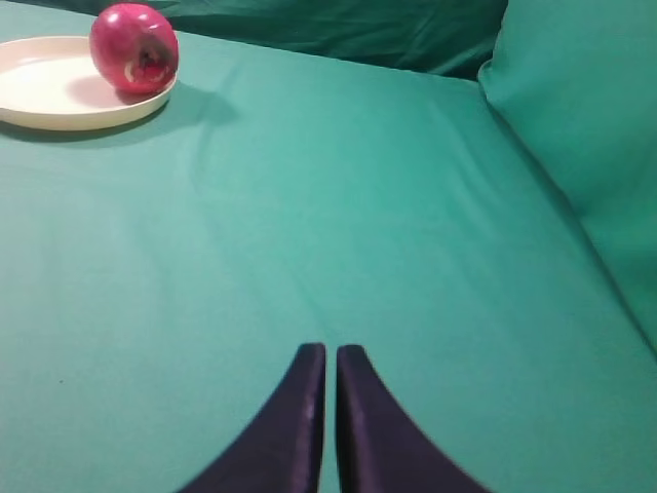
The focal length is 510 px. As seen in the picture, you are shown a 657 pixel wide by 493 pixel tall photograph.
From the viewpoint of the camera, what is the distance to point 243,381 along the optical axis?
0.870 ft

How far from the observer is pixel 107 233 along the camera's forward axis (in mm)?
338

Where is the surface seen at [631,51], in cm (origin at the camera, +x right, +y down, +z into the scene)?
(21.8, -13.4, 36.6)

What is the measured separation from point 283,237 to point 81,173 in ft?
0.539

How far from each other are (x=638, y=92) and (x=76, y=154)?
420 millimetres

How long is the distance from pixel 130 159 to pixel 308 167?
0.145 meters

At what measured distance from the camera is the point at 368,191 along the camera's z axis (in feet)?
1.401

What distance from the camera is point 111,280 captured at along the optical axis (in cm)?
30.6

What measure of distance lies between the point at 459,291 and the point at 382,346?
80 millimetres

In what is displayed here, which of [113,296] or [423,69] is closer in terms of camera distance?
[113,296]

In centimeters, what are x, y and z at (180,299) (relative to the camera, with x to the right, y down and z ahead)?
(-8.8, 3.6, 30.2)

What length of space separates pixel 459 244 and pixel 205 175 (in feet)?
0.682

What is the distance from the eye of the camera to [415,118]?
21.88 inches

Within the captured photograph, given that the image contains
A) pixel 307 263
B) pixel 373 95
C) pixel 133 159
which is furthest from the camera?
pixel 373 95

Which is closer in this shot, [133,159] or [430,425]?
[430,425]

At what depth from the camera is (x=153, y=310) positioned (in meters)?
0.293

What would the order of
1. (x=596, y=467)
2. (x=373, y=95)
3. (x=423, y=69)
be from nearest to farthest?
(x=596, y=467)
(x=373, y=95)
(x=423, y=69)

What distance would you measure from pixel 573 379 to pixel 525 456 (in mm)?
68

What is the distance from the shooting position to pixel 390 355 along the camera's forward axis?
0.293 m

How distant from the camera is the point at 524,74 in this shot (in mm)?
519

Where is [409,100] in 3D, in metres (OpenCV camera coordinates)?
(0.096, -0.162, 0.594)

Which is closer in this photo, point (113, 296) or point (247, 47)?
point (113, 296)

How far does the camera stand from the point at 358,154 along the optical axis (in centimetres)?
47.4
